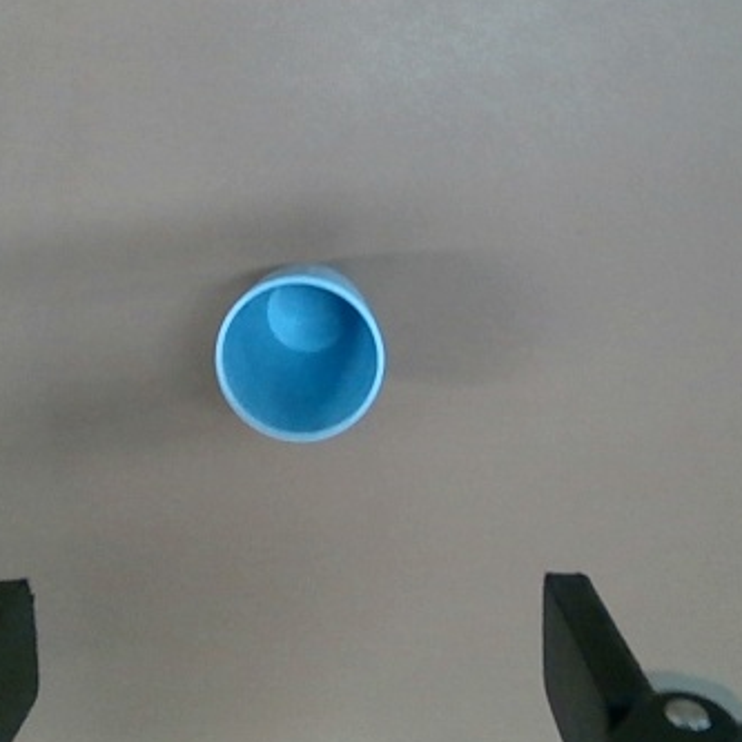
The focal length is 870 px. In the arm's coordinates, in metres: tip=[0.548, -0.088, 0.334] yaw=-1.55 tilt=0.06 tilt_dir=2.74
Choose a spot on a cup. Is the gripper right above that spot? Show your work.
Cup: at (301, 357)
Going straight down, the gripper lands at: (335, 285)
Error right in the picture ~ -0.020 m
Error up in the picture ~ -0.042 m
Picture right, in the arm's axes = (cos(yaw), sin(yaw)) = (cos(-1.55), sin(-1.55)) = (0.021, -1.000)
Picture up, in the arm's axes = (-sin(yaw), cos(yaw)) = (1.000, 0.021)
Move = error right * picture right + error up * picture up = -0.020 * (0.021, -1.000) + (-0.042) * (1.000, 0.021) = (-0.042, 0.019) m
New position = tip + move = (0.548, -0.088) + (-0.042, 0.019) = (0.506, -0.069) m
Length of the move = sqrt((-0.042)**2 + 0.019**2) = 0.046 m
Lined up (within 0.02 m)? 0.046 >= 0.02, so no
